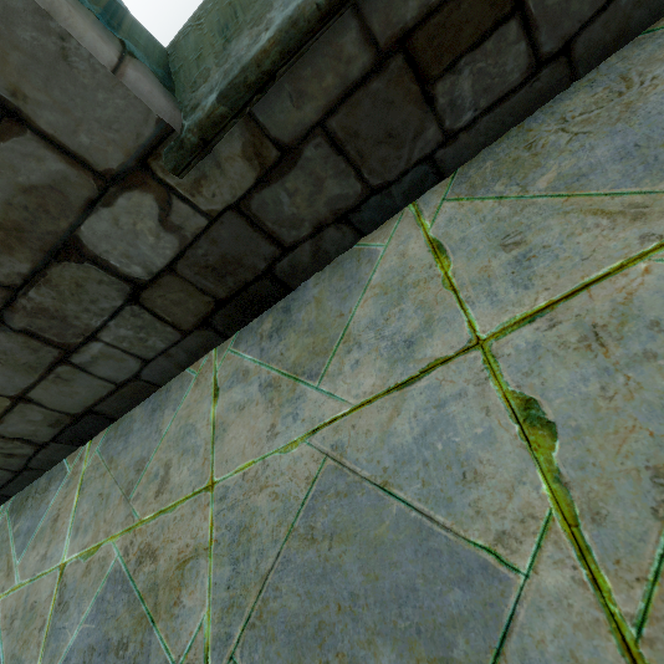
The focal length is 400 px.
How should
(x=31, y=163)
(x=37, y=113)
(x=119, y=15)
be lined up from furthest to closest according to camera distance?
(x=119, y=15)
(x=31, y=163)
(x=37, y=113)

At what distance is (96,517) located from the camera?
2050 millimetres

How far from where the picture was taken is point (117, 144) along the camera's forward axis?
127 centimetres

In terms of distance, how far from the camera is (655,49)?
134 centimetres

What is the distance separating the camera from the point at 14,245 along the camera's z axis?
1.44 m

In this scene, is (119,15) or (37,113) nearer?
(37,113)

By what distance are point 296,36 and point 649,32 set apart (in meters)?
1.17

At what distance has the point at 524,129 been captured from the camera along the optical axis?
151cm

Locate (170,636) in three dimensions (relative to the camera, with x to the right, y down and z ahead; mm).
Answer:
(-596, 1121, 1409)

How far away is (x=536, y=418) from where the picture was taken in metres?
1.04

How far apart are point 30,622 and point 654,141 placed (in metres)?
3.35

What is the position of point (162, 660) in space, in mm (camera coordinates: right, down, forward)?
(-617, 1193, 1381)

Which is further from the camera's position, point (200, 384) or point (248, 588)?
point (200, 384)

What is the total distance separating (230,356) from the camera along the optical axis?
198 centimetres

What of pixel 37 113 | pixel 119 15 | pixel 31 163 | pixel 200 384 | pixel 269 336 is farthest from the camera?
pixel 200 384

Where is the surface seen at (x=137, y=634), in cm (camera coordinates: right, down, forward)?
(-77, 120, 151)

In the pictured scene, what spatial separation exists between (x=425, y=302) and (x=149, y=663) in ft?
5.46

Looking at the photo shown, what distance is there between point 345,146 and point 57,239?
1127mm

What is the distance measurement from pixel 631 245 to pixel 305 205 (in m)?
1.06

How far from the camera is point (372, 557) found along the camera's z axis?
1121mm

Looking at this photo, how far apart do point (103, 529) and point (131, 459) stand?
0.35m

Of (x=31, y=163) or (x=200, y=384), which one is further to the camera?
(x=200, y=384)

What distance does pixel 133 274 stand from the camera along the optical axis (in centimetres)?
164
